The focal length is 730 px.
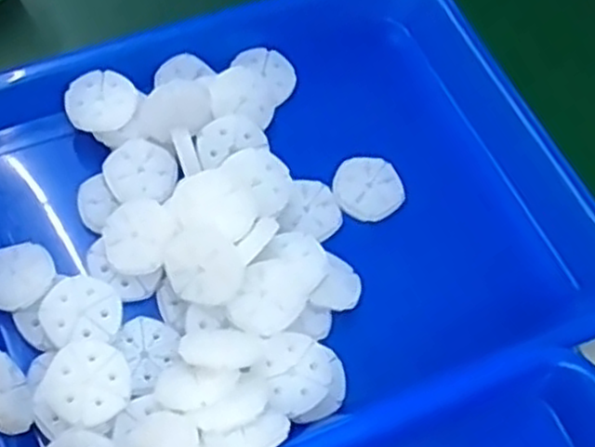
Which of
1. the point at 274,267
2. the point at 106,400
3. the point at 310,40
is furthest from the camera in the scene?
the point at 310,40

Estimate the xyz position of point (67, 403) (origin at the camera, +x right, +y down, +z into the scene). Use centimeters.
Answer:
(-10.1, 7.9, 30.5)

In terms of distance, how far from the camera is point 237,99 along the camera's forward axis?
0.406 meters

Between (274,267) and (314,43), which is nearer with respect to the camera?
(274,267)

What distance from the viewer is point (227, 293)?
1.123 feet

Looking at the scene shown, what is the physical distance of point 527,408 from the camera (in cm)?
36.0

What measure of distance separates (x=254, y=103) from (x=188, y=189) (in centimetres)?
7.8

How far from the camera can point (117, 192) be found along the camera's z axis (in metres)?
0.376

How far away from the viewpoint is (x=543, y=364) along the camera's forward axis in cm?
35.9

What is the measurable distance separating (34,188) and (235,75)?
0.126 m

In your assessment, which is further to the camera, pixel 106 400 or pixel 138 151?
pixel 138 151

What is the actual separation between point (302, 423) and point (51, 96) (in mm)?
222

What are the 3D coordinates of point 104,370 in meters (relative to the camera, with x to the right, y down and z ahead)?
(-0.086, 0.065, 0.314)

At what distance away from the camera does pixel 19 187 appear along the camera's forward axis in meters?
0.381

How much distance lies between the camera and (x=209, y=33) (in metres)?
0.425

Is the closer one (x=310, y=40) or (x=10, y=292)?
(x=10, y=292)

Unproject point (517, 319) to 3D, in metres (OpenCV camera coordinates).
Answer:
(0.121, 0.054, 0.427)

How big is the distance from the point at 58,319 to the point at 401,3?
0.284 meters

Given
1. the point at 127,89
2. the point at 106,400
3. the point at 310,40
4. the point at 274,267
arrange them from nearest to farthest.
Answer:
the point at 106,400 < the point at 274,267 < the point at 127,89 < the point at 310,40

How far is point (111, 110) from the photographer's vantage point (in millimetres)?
388

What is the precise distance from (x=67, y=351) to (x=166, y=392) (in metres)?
0.049

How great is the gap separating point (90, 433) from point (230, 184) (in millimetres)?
134

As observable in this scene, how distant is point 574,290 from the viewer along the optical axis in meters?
0.419
